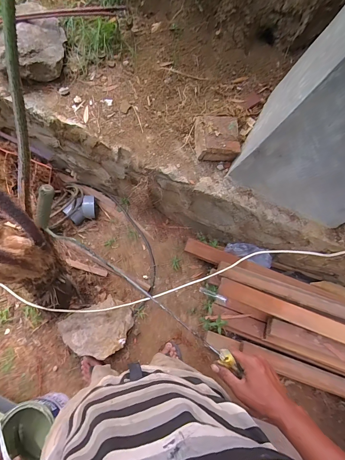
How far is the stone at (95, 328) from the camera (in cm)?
122.9
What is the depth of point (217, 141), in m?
1.060
